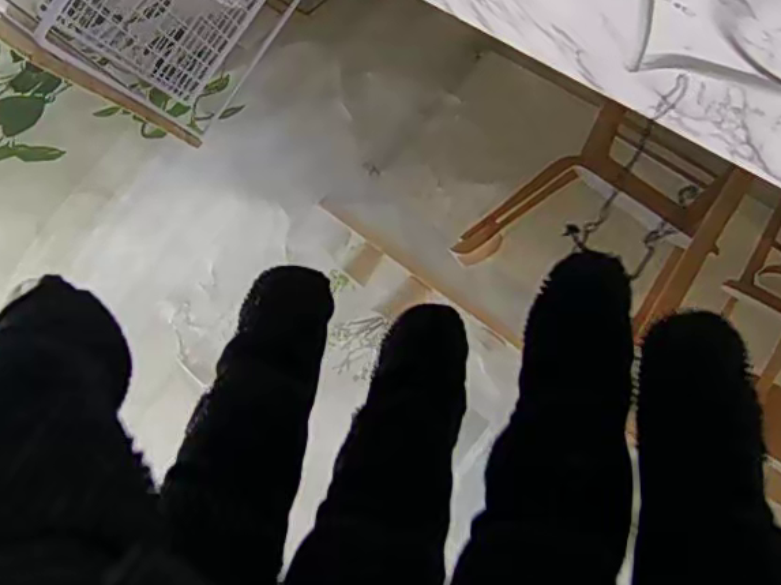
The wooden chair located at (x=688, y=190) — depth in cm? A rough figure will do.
69 cm
